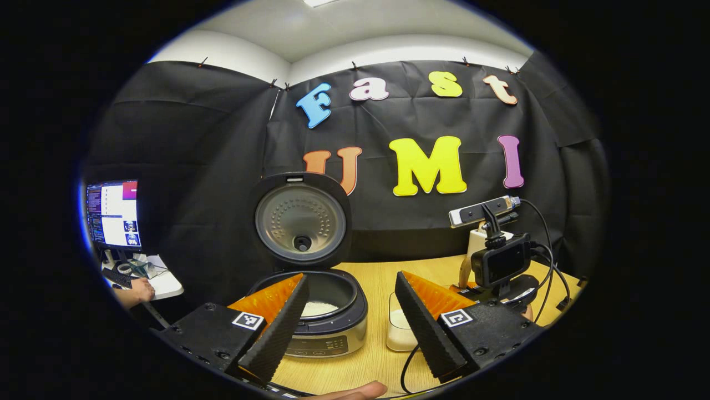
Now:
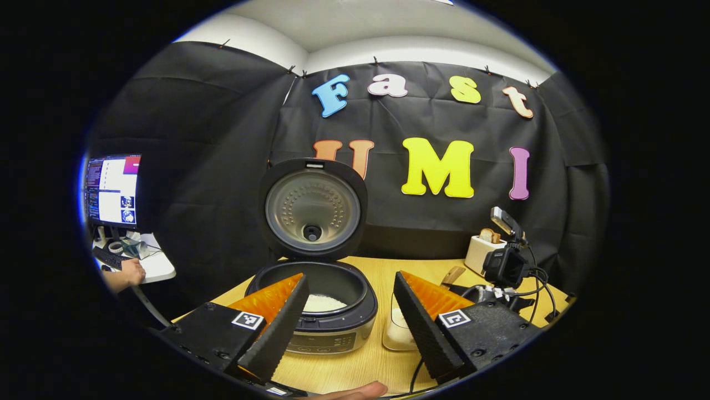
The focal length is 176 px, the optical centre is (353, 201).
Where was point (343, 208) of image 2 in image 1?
[328, 217]
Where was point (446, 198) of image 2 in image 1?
[439, 195]
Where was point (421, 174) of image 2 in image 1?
[411, 174]
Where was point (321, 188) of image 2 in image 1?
[304, 200]
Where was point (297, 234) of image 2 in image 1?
[289, 245]
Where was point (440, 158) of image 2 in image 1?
[428, 155]
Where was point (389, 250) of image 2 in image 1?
[389, 253]
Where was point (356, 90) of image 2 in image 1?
[339, 97]
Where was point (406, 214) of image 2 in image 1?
[401, 215]
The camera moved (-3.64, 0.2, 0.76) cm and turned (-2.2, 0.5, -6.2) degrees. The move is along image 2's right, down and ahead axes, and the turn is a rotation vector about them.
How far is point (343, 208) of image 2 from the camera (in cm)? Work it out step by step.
In image 1: (328, 217)
Lens distortion: small
Without the rotation = (328, 217) rotated by (2.2, -0.5, 6.2) degrees = (325, 207)
Parallax in x = 325 - 343 = -18 px
Pixels from centre = 325 - 353 = -28 px
Depth = (focal length * move right - pixels from centre * move ahead) / parallax = (176 * (-3.64) - (-28) * 0.76) / (-18) = (-640.64 - (-21.28)) / (-18) = -619.36 / (-18) = 34.4 cm
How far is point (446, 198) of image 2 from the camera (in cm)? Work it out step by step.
In image 1: (439, 195)
Lens distortion: too large to triangulate
Estimated depth ~ 66.9 cm
